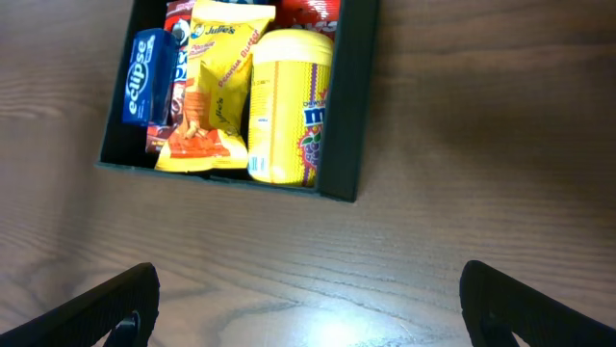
Prompt: Before the grasp: does the blue cookie packet at 150,75 fit within a 2 in grip aperture? Answer yes or no.
Response: Yes

Prompt: Please, the length of the blue cookie packet at 150,75 (inches)? Roughly is fine. Answer in a sentence.
Response: I'd guess 3 in.

Prompt: How far back from the lens is the container at 125,155 (inches)? Roughly is fine. Tell me briefly.
Response: Estimated at 11 in.

